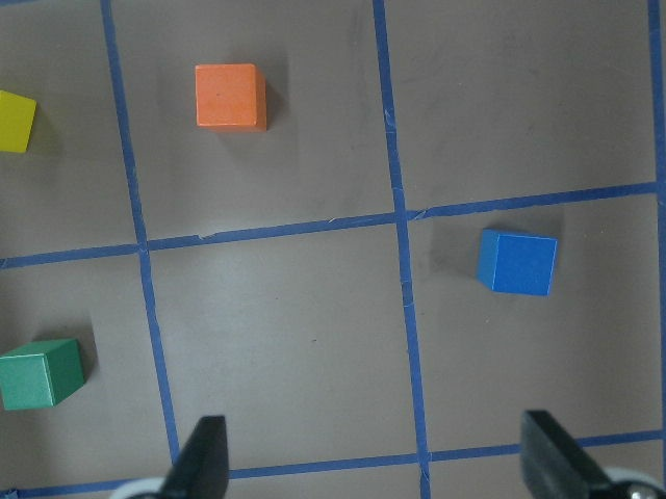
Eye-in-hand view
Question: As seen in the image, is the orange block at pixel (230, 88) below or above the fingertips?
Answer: Above

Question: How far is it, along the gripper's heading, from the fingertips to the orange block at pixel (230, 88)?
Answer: Around 24.8 cm

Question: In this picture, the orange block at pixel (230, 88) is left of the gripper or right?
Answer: Left

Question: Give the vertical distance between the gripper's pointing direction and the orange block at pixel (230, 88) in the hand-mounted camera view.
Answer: Up 16.1 cm

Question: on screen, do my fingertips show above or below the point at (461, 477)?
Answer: Above

